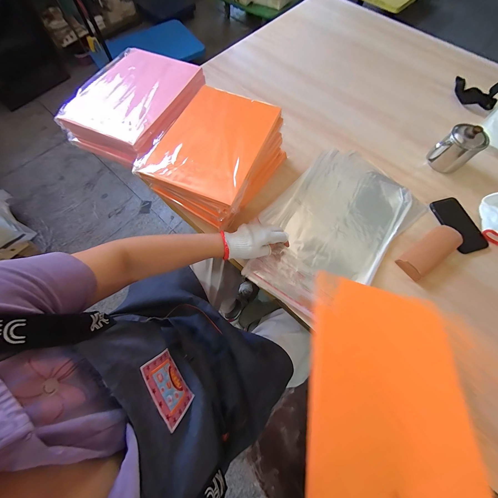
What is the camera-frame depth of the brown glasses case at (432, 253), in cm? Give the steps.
Opposite edges: (405, 272), (455, 229)
True size across the view ~ 16.4 cm
Size in pixels = sqrt((455 - 405)**2 + (272 - 229)**2) = 66 px
Focal length ~ 220 px
Distance from the camera = focal length * true size / size in pixels = 220 * 16.4 / 66 = 54.7 cm
